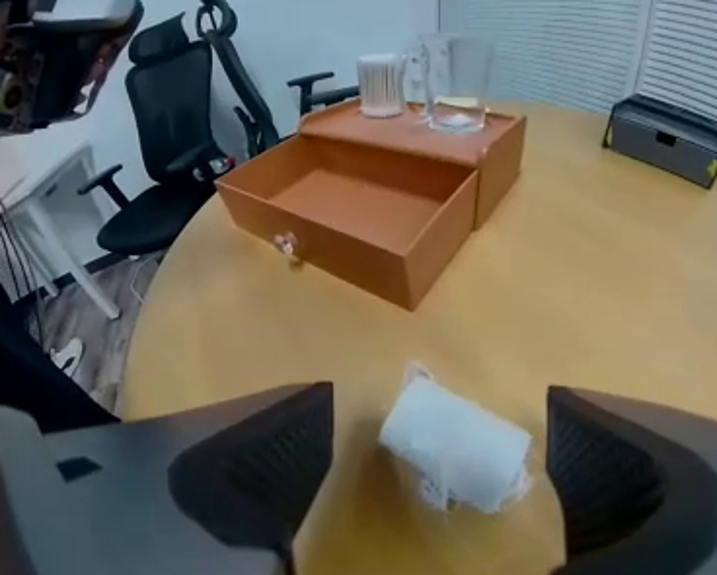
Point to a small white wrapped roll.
(460, 451)
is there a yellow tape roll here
no
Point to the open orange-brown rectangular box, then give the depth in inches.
(338, 232), 8 inches
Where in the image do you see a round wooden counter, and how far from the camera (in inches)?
(686, 301), 6 inches
